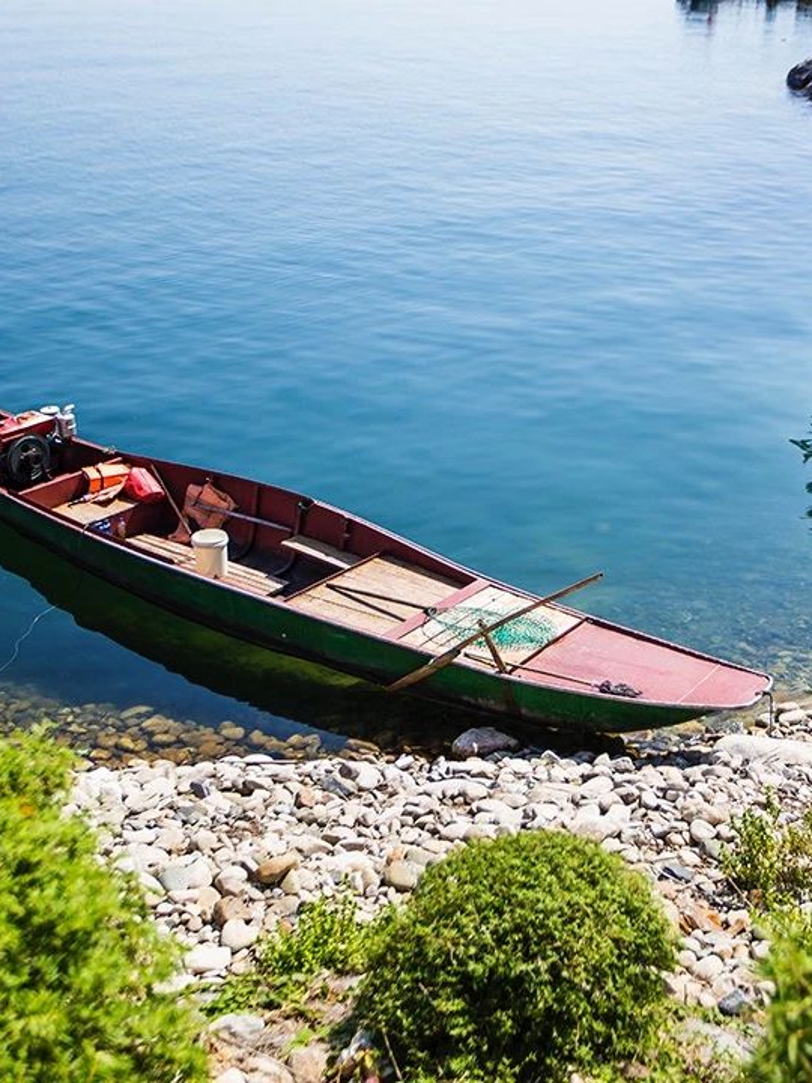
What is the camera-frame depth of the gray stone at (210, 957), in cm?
856.2
